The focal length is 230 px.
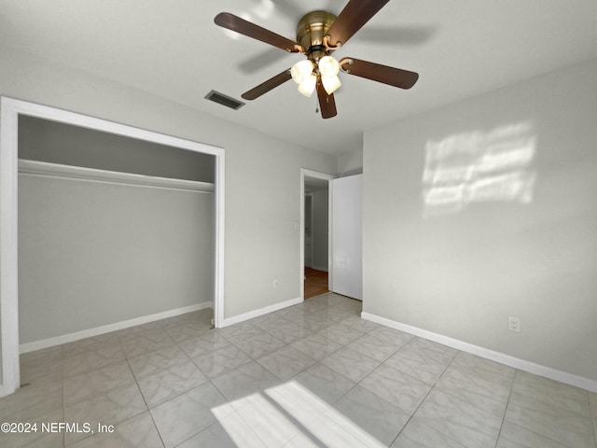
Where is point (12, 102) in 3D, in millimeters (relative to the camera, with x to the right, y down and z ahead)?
(-2145, -913, 1737)

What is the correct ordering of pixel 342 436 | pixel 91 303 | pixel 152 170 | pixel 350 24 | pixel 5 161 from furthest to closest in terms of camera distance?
pixel 152 170 → pixel 91 303 → pixel 5 161 → pixel 342 436 → pixel 350 24

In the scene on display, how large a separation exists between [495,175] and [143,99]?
3.53 metres

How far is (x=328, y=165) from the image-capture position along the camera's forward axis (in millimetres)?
4305

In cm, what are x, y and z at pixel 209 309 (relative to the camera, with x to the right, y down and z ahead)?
(-136, 130, 352)

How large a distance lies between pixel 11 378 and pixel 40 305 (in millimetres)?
857

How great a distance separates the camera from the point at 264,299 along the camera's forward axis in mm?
3336

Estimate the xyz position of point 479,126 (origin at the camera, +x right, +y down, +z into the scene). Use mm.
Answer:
(1807, -971, 2307)

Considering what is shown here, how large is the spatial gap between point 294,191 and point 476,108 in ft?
7.91

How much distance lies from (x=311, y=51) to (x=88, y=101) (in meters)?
2.01

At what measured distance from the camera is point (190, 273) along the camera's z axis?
3416 millimetres

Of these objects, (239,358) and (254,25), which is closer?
(254,25)

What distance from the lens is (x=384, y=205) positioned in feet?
9.89

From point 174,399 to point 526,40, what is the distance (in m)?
3.62

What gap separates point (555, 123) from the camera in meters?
1.96

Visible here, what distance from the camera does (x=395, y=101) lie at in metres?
2.44

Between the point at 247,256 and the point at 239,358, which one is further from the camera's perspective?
the point at 247,256

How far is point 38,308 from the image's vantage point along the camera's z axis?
2355 millimetres

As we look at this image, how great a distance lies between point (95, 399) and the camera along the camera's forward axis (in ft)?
5.60

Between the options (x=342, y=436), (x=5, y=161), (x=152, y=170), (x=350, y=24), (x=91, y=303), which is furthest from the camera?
(x=152, y=170)

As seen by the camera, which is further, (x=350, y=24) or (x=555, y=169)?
(x=555, y=169)

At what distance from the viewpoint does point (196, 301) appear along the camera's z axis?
3.48 meters

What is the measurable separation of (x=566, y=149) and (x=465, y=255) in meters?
1.17
